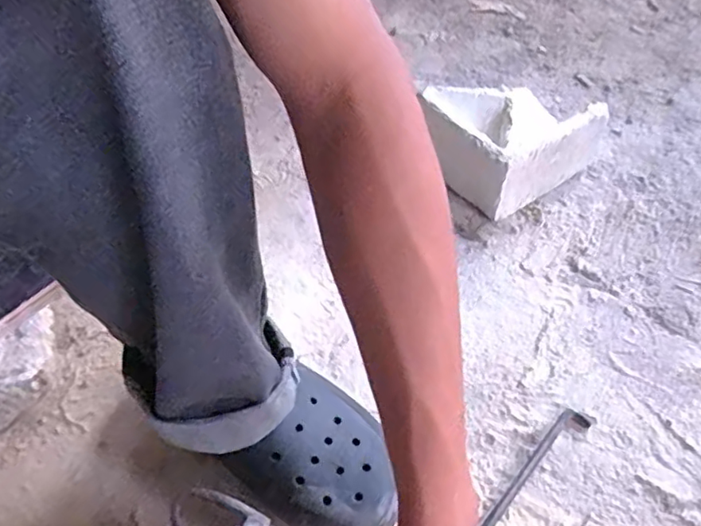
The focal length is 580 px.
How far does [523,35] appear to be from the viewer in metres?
0.983

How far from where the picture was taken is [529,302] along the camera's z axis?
0.644m

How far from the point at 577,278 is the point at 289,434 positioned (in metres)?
0.387

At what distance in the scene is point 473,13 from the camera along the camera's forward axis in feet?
3.389

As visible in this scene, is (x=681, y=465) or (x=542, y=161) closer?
(x=681, y=465)

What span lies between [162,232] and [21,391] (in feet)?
1.310

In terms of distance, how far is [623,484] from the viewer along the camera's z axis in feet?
1.727

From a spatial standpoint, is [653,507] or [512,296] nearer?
[653,507]

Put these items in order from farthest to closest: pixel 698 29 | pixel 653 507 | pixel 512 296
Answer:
pixel 698 29
pixel 512 296
pixel 653 507

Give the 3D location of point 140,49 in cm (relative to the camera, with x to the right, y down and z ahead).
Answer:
(-7.1, -7.4, 21.1)

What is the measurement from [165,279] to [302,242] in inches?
16.31

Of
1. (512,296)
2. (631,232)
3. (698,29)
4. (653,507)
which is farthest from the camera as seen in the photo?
(698,29)

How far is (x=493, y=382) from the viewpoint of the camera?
591 mm

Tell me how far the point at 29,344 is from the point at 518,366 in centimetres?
48.1

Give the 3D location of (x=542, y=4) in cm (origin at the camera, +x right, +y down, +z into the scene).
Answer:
(34.8, -46.9, 101.6)

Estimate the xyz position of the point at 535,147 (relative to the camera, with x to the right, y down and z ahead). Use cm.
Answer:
(21.9, -13.6, 66.0)

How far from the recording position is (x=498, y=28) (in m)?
0.996

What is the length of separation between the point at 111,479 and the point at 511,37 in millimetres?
881

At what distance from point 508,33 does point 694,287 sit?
55.9 cm

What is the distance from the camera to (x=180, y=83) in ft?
0.767

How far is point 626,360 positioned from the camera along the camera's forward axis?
603mm

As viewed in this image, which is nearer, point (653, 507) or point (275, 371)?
point (275, 371)

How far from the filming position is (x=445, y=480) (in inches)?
11.71
